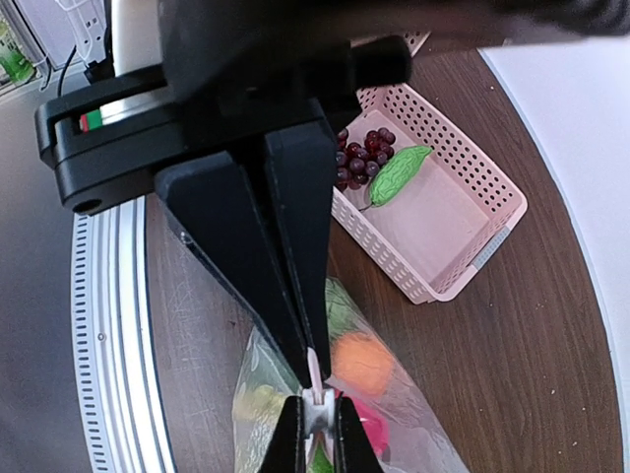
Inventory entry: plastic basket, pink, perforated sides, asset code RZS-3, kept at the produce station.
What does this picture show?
A black robot gripper is over a clear plastic bag of colourful items on a dark wooden surface, near a pink basket holding dark grapes and a green vegetable.
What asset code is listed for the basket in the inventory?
RZS-3
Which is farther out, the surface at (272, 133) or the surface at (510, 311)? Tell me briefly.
It's the surface at (510, 311).
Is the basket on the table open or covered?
Open at the top
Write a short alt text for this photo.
Black gripper above a clear bag of colourful items, with a pink basket of produce nearby.
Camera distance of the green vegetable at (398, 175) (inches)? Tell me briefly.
Looks like 17.3 in.
